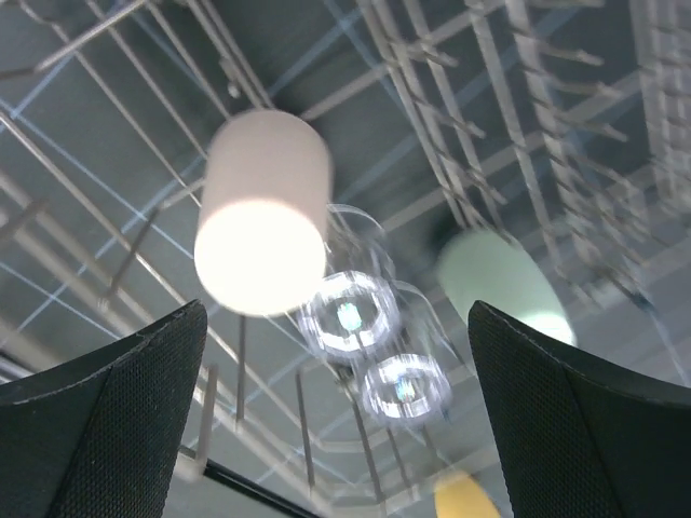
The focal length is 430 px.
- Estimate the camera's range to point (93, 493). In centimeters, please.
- 8.2 centimeters
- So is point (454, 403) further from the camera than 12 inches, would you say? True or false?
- true
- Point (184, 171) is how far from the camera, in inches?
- 13.1 inches
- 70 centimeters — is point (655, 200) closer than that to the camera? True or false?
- true
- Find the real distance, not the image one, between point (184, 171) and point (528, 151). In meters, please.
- 0.300 meters
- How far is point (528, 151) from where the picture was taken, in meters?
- 0.385 meters
